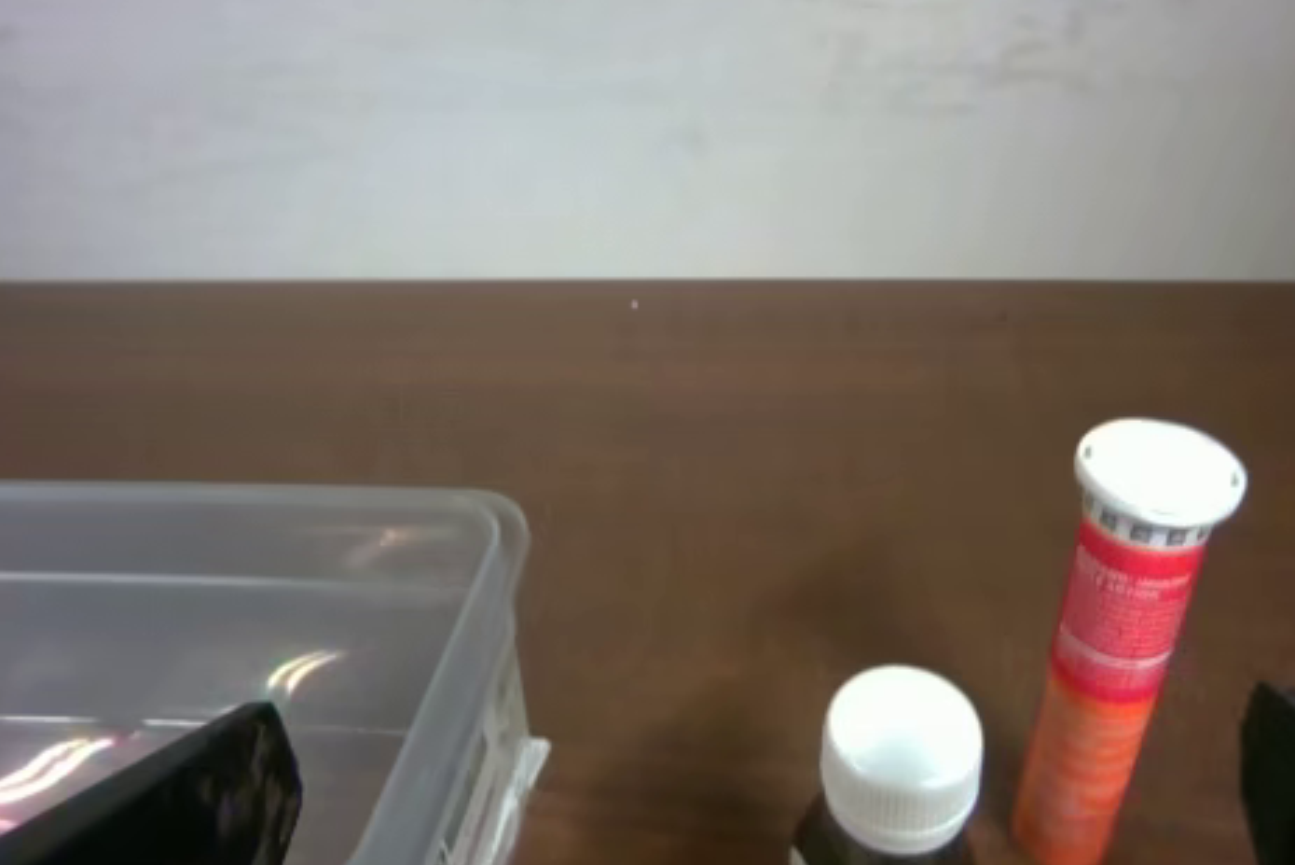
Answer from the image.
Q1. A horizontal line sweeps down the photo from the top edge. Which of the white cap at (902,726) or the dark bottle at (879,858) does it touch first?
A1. the white cap

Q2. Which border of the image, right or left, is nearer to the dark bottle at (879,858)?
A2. right

